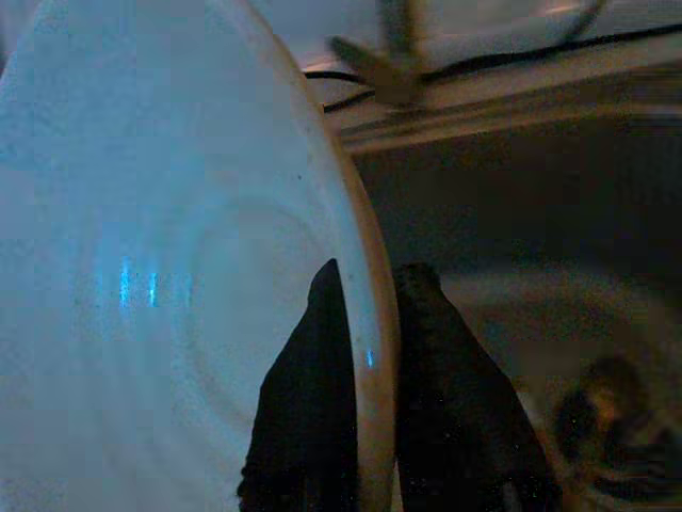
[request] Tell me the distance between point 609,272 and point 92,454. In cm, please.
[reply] 39.2 centimetres
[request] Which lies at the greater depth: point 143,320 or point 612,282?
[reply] Point 612,282
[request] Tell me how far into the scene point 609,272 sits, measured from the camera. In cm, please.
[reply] 37.0 centimetres
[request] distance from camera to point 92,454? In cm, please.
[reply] 14.4 centimetres
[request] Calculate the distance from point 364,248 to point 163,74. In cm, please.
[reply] 8.6 centimetres
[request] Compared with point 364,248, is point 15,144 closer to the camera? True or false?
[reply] False
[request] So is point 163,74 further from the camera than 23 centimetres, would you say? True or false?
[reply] False
